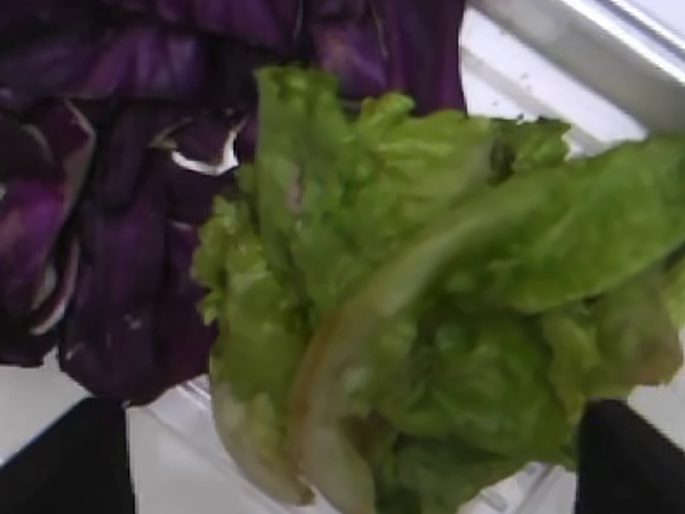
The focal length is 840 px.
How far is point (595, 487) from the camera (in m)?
0.110
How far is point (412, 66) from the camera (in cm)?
18.3
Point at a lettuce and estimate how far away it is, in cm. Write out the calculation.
Position in the image: (462, 301)
Endpoints: (198, 282), (681, 361)
Span in pixels = √((681 - 198)² + (361 - 282)²) = 489 px
True span ≈ 10.0 cm
Depth = focal length · true span / span in pixels = 840 · 10.0 / 489 = 17.2 cm
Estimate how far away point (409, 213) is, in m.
0.163
